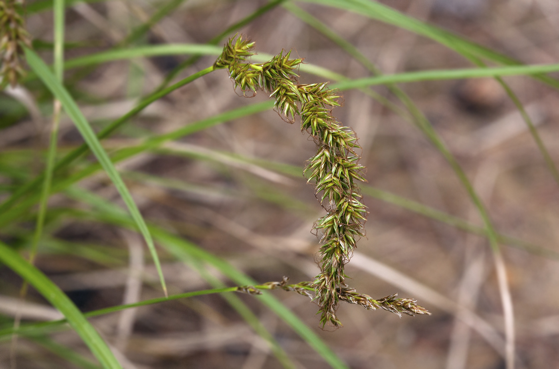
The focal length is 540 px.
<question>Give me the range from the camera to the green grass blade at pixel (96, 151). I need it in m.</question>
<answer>Approx. 0.100 meters.</answer>
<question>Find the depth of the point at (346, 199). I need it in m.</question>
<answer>Approx. 0.078 meters.</answer>
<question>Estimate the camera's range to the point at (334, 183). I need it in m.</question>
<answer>Approx. 0.078 meters.</answer>
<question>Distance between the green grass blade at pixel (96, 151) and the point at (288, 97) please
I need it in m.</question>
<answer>Approx. 0.042 meters.</answer>
